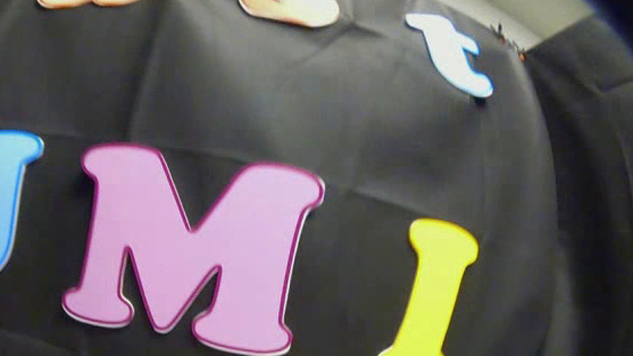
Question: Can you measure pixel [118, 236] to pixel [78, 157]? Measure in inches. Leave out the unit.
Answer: 6.1

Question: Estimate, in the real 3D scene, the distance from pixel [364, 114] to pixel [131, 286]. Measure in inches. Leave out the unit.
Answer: 19.3

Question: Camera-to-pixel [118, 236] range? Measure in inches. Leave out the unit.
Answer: 17.4

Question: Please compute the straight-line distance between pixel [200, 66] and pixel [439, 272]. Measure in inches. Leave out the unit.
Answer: 21.3

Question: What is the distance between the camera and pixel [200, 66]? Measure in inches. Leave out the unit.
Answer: 21.9

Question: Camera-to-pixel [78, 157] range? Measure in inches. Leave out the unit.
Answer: 18.0

